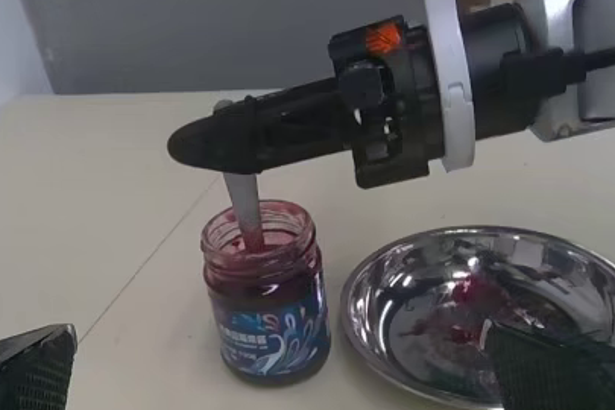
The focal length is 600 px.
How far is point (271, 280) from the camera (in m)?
0.263
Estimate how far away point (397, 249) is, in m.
0.332
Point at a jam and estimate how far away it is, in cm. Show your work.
Position in the image: (268, 290)
Opposite edges: (213, 306), (322, 281)
Span in the image = sqrt((322 - 213)^2 + (306 - 281)^2) = 112 px
Actual span ≈ 5.2 cm
Depth = focal length * actual span / span in the image = 600 * 5.2 / 112 = 27.9 cm
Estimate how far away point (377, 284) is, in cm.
32.2
